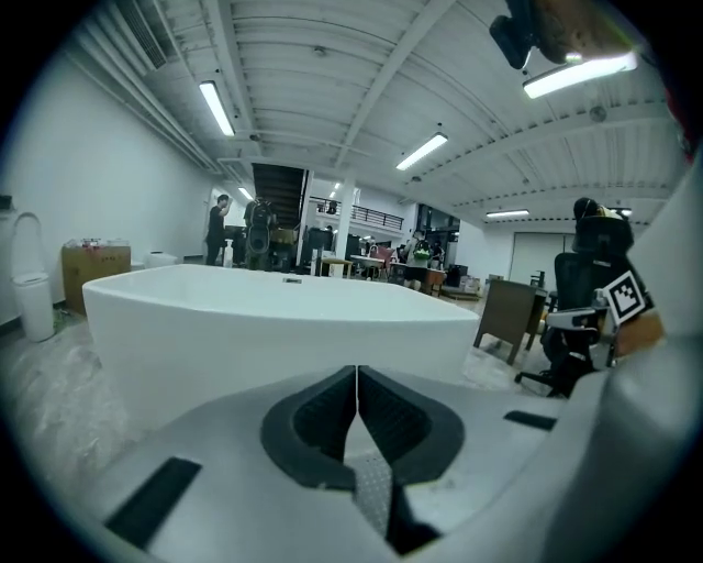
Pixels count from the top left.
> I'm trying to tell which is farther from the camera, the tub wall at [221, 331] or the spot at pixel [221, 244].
spot at pixel [221, 244]
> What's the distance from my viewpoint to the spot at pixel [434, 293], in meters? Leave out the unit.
4.626
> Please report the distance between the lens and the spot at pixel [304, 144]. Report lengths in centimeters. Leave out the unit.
264.9
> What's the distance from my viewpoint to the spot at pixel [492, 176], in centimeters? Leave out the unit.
240.7
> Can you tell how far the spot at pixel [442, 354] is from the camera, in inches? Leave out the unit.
19.1
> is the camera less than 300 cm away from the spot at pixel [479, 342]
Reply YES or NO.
YES
